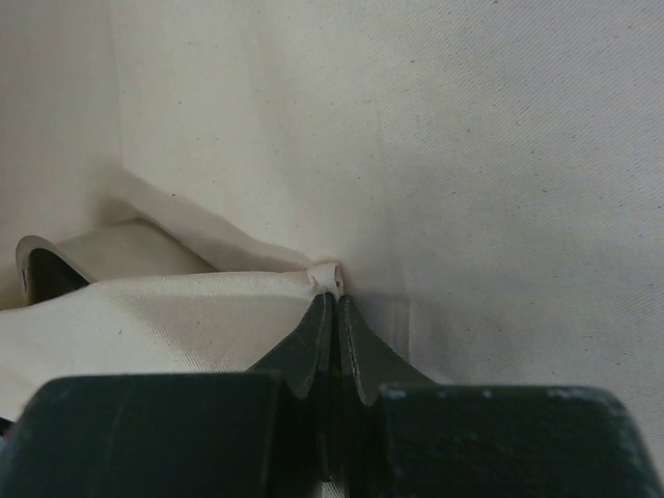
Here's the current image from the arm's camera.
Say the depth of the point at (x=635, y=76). 8.3 cm
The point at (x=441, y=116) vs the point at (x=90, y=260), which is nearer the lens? the point at (x=441, y=116)
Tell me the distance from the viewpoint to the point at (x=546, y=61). 8.9 cm
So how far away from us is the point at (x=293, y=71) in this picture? 12.1 cm
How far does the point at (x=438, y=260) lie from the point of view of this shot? 12.3 cm
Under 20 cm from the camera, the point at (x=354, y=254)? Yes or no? yes
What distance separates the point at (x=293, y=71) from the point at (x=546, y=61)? 6.8 cm
